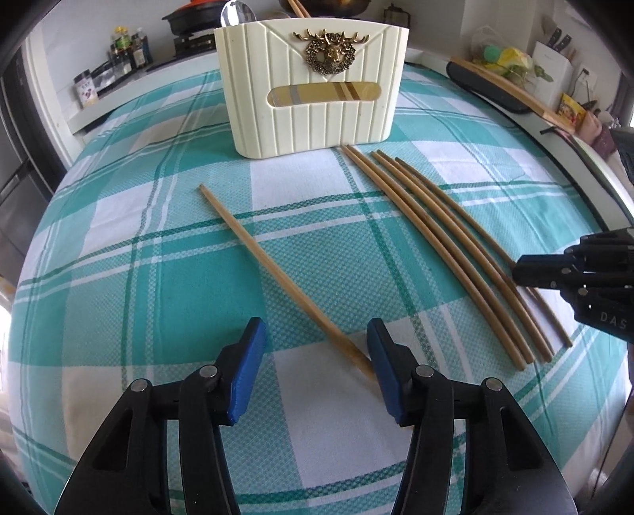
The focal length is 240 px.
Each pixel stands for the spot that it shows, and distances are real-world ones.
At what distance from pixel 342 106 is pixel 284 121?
5.2 centimetres

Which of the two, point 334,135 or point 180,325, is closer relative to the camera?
point 180,325

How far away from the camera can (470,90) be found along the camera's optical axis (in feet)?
1.29

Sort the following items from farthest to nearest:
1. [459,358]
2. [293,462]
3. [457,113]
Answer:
[457,113] > [459,358] > [293,462]

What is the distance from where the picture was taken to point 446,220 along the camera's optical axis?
0.532 feet

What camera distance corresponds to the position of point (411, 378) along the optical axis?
0.240ft

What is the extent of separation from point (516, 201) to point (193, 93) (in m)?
0.54

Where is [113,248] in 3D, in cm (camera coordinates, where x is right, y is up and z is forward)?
(-16.4, 1.1, 15.0)

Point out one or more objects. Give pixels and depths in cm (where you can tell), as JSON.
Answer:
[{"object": "teal plaid tablecloth", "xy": [119, 278], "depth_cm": 13.7}, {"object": "dark cutting board", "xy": [487, 91], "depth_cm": 33.7}, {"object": "cream utensil holder", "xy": [313, 107], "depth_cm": 17.2}, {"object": "knife block", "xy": [550, 67]}]

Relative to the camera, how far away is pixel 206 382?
69 millimetres

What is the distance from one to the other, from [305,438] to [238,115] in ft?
0.73

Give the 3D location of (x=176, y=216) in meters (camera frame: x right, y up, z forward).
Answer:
(-0.109, 0.036, 0.168)

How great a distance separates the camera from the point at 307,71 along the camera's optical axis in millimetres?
142

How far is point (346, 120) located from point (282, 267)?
0.14 m

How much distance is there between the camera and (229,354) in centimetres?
8.6

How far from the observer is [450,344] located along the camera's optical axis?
11.7 cm

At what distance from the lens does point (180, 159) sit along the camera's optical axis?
8.27 inches

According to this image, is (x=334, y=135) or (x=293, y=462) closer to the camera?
(x=293, y=462)
